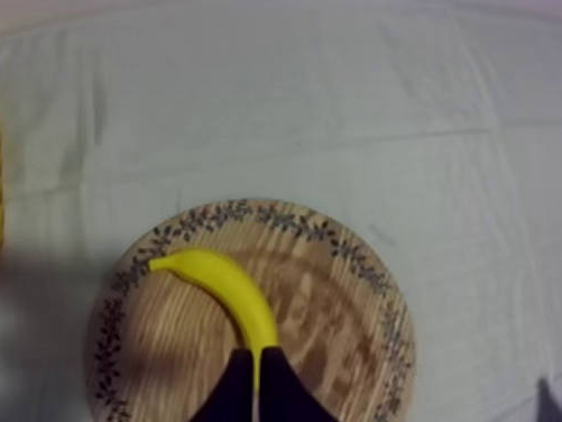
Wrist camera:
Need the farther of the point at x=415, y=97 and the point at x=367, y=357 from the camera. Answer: The point at x=415, y=97.
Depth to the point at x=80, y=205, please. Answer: 42.1 centimetres.
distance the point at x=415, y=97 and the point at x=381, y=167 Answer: 11.9 centimetres.
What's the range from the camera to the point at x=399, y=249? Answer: 47.7 centimetres.
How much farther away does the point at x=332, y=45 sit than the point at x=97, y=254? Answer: 12.4 centimetres.
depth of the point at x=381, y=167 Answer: 49.9 centimetres.
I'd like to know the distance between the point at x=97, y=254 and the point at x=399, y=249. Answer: 32.7 centimetres.
